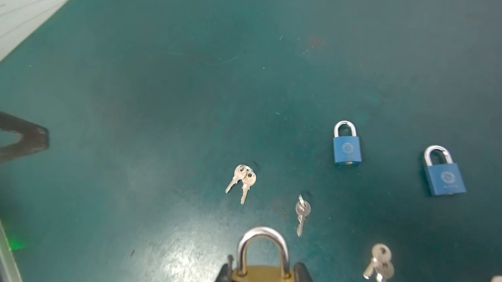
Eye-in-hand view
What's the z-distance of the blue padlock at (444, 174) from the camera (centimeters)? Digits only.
19.3

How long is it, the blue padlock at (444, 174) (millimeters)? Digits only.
42

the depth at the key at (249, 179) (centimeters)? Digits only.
23.3

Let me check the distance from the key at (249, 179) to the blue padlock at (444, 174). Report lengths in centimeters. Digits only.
17.6

